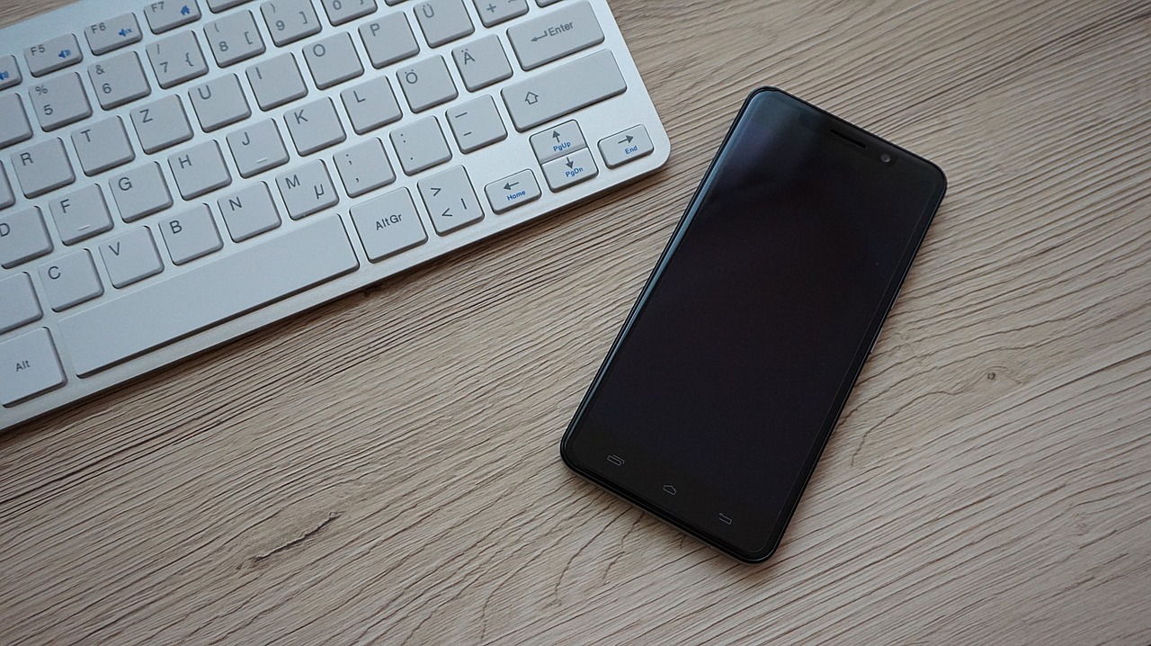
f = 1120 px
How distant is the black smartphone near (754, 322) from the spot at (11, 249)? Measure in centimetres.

The distance separating the spot at (11, 249) and the black smartphone near (754, 322) is roughly 23.7 cm.

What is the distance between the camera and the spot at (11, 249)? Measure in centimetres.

The depth of the spot at (11, 249) is 35.3 cm.

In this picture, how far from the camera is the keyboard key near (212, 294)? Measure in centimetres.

The z-distance from the camera to the keyboard key near (212, 294) is 35.5 cm.

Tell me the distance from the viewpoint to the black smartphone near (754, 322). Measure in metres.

The black smartphone near (754, 322) sits 0.364 m from the camera.

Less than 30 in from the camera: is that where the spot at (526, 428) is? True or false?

true

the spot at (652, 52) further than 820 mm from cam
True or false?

false

